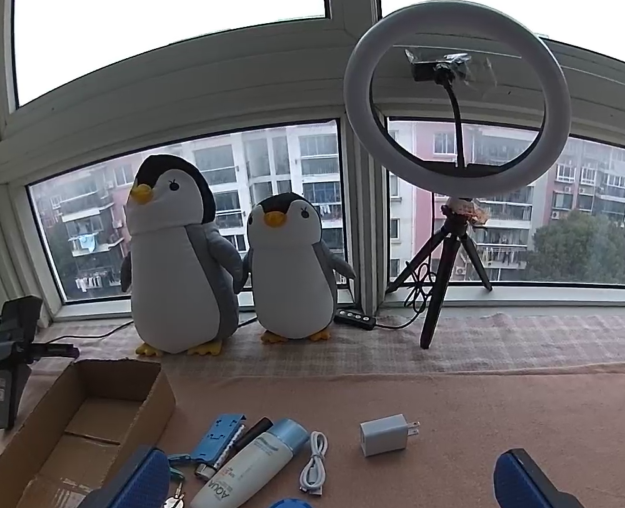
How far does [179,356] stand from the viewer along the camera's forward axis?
0.560m

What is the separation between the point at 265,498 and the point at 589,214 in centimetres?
69.4

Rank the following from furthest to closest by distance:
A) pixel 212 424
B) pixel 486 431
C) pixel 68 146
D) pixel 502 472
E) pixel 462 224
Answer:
1. pixel 68 146
2. pixel 462 224
3. pixel 212 424
4. pixel 486 431
5. pixel 502 472

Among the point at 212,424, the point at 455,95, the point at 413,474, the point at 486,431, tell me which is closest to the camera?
the point at 413,474

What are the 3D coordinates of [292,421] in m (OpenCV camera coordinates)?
(-0.022, 0.175, 0.378)

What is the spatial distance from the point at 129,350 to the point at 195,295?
0.586ft

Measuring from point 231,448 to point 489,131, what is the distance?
1.878ft

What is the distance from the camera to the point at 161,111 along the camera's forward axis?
0.523m

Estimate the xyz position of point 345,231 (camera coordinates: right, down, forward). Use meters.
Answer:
(0.053, -0.037, 0.624)

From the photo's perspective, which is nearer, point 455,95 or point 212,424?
point 212,424

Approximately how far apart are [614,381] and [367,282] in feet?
1.353

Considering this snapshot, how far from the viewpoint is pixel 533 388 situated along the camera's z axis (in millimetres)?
417

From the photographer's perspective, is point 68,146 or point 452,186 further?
point 68,146

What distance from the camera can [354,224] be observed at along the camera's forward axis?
58.6 cm

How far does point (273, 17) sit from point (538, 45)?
358mm

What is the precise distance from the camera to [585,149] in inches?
21.16

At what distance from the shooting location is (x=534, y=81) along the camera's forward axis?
443 mm

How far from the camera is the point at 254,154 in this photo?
0.600 m

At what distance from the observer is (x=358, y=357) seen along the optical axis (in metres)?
0.519

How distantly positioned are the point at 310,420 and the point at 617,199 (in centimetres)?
67.0

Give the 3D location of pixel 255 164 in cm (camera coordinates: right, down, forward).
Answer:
(-9.0, -14.5, 60.6)

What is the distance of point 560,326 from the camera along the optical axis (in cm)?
54.1
